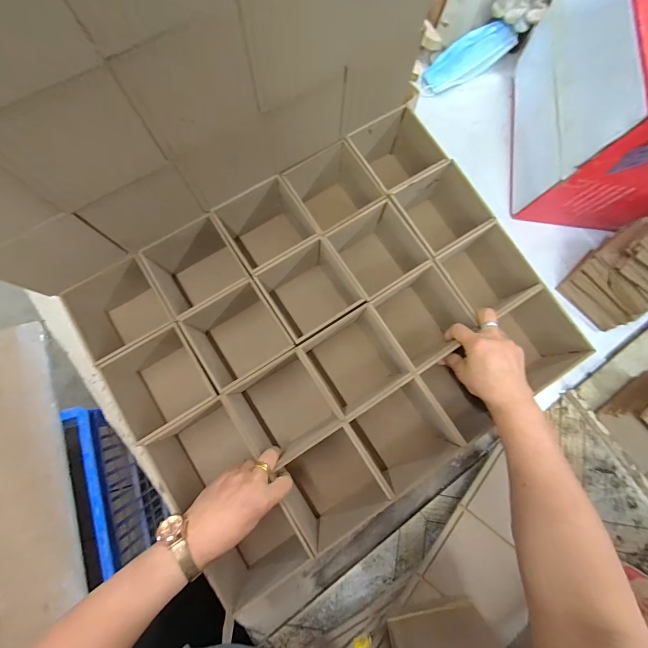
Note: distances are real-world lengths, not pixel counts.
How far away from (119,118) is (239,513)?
395 mm

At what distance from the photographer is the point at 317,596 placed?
45.8cm

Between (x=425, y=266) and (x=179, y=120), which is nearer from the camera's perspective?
(x=179, y=120)

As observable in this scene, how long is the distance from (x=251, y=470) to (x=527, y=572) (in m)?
0.292

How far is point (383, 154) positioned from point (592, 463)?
0.618 m

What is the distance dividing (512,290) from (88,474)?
0.942 m

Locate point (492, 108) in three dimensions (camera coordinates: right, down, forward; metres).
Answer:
(0.318, -0.407, 0.604)

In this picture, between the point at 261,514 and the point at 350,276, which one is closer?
the point at 261,514

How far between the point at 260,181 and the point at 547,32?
0.512 meters

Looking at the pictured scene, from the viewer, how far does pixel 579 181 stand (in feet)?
1.478

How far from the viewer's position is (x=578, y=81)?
1.407ft

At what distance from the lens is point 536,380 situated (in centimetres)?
46.9

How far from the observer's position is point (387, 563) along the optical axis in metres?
0.467

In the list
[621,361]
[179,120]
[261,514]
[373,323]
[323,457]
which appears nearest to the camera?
[179,120]

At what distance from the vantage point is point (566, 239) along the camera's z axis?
0.572 meters

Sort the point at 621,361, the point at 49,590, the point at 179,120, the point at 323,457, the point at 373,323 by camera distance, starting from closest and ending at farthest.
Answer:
the point at 179,120 < the point at 373,323 < the point at 323,457 < the point at 621,361 < the point at 49,590

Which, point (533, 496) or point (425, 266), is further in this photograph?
point (425, 266)

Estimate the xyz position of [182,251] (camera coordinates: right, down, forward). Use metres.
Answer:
(-0.211, -0.108, 0.477)

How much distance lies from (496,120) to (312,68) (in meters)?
0.436

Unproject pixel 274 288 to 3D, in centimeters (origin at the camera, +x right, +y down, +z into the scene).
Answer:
(-8.3, -5.8, 53.1)

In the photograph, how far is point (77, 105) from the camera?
0.825ft

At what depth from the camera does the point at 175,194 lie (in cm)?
49.8

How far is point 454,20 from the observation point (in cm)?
58.4
